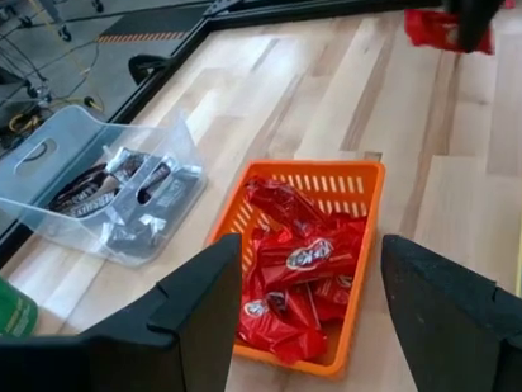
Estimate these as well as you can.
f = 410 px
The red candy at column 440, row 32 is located 31 cm from the end effector's fingertips.
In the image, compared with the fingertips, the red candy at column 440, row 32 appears higher.
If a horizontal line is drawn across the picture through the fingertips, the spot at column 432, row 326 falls below it.
